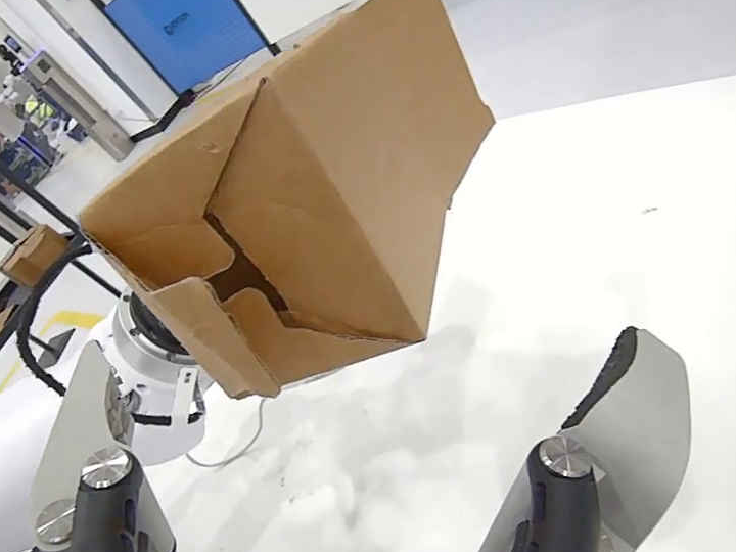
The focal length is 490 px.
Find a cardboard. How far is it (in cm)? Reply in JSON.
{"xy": [41, 245], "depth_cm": 122.4}
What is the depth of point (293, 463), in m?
0.416
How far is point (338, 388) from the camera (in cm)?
43.7
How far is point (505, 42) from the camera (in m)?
1.987
